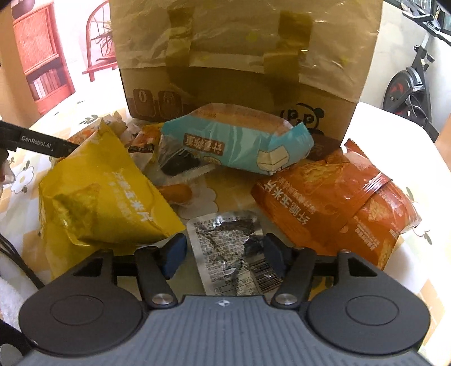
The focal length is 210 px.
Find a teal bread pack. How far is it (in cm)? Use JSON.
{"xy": [237, 141], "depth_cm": 15.5}
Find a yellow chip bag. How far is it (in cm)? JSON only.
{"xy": [104, 197], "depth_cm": 10.5}
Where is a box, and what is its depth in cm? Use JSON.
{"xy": [240, 56], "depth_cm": 16.7}
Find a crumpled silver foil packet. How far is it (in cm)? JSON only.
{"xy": [228, 242], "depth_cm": 16.0}
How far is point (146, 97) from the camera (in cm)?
24.7
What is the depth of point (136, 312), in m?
0.049
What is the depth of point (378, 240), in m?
0.104
